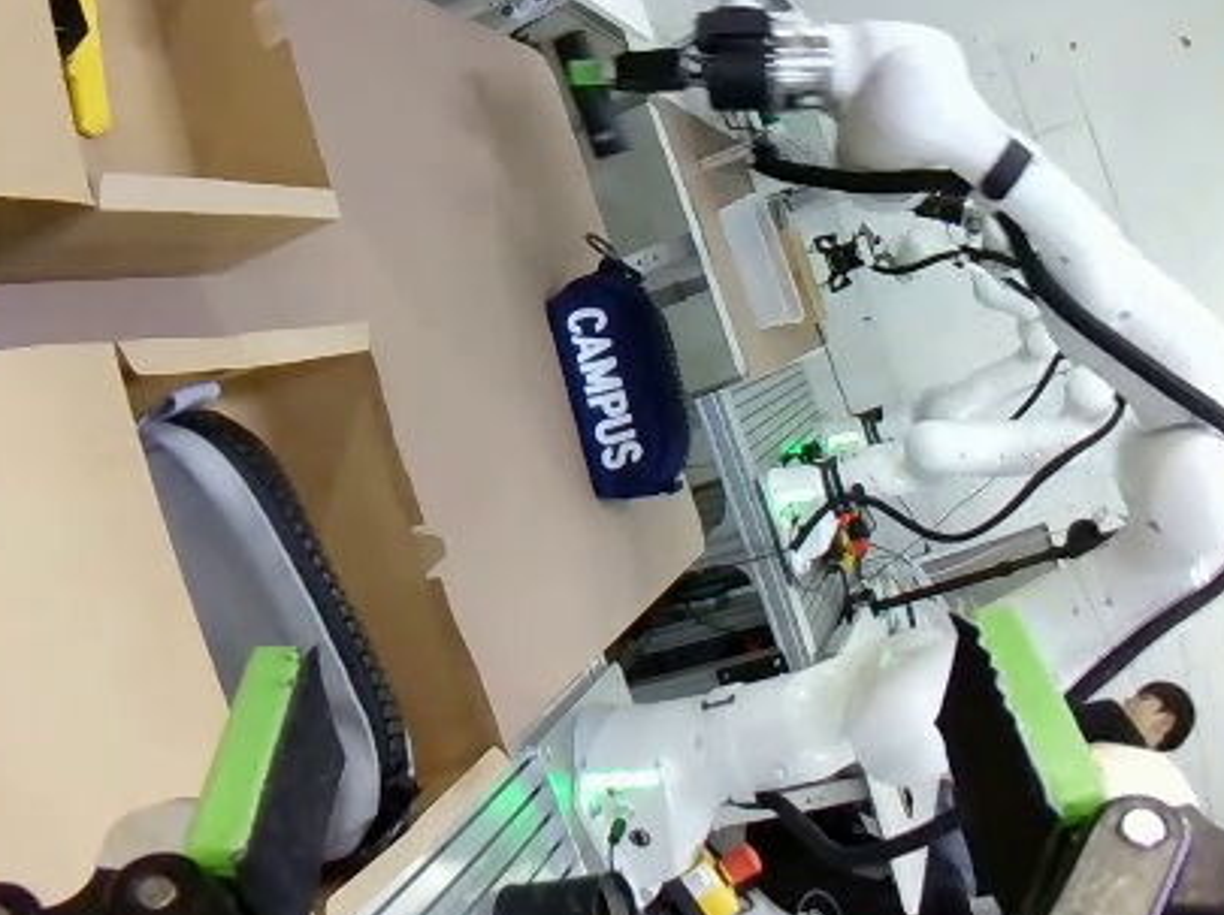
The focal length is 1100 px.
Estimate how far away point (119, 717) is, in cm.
33.6
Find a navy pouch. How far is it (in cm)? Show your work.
Position in the image: (608, 327)
Opposite edges: (595, 273), (652, 492)
Size in pixels = √((652 − 595)² + (492 − 273)²) = 226 px
True size ≈ 21.1 cm
Distance from the camera = focal length × true size / size in pixels = 1100 × 21.1 / 226 = 102.7 cm
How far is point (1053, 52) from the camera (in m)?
3.074
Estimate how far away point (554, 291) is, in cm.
104.7
